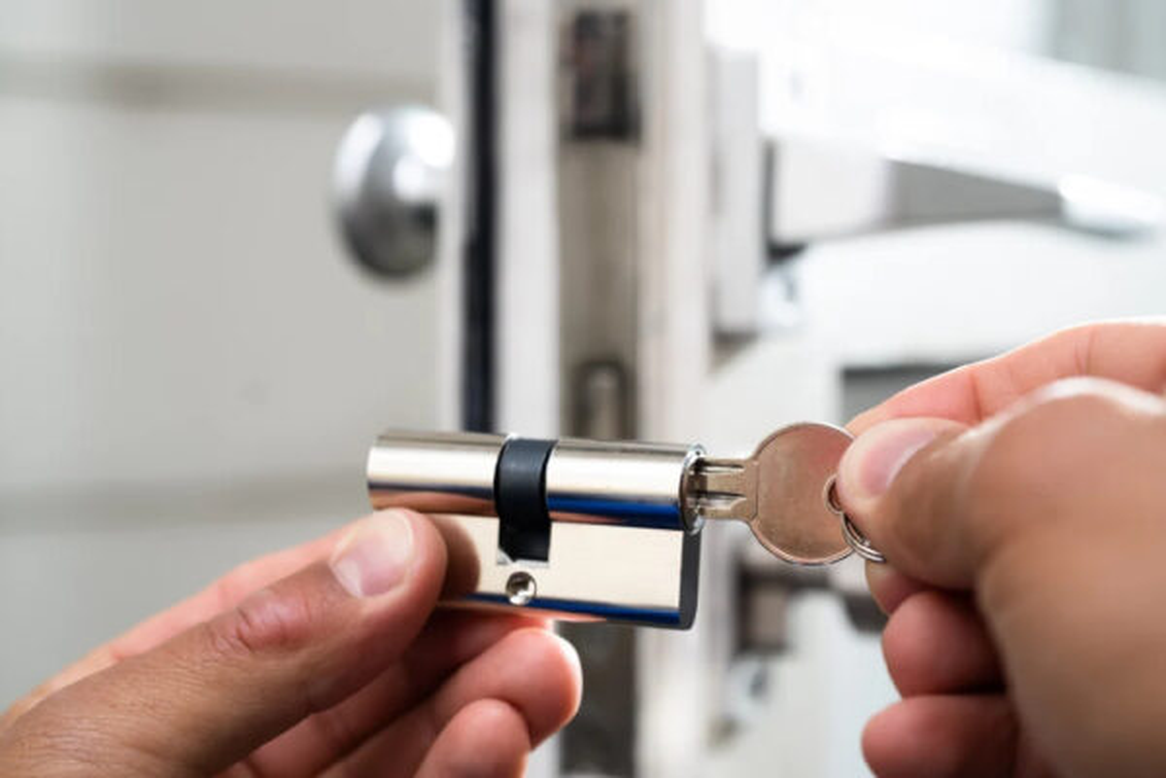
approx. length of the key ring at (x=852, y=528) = 1.6 centimeters.
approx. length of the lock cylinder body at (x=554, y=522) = 6.5 centimeters.
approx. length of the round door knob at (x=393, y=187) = 5.2 centimeters.
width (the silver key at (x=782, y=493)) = 2.3 centimeters.
